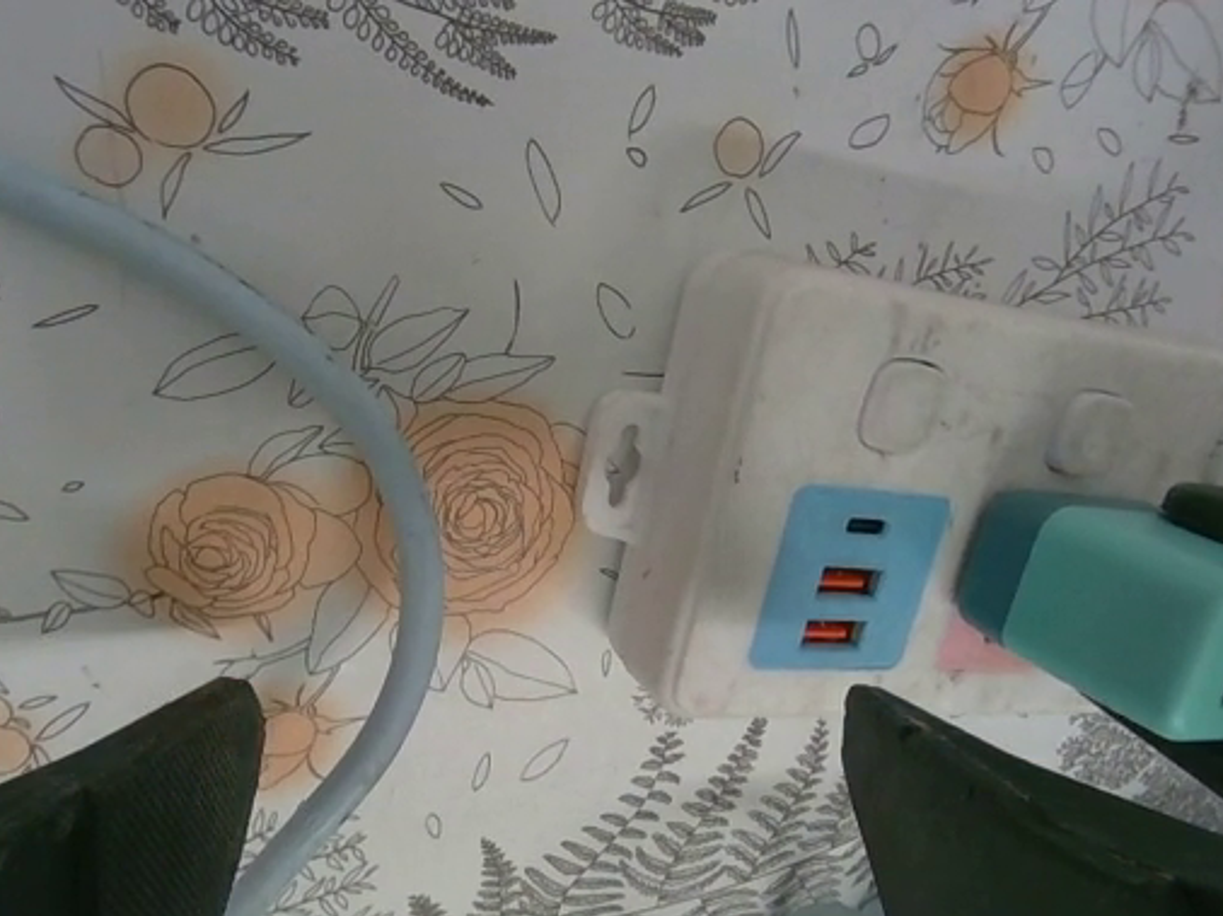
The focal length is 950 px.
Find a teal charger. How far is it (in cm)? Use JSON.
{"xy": [1180, 629], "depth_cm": 13.4}
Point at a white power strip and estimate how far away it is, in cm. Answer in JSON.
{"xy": [815, 375], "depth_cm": 14.7}
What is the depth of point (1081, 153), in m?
0.181
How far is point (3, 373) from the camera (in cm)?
13.8
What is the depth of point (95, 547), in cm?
15.2
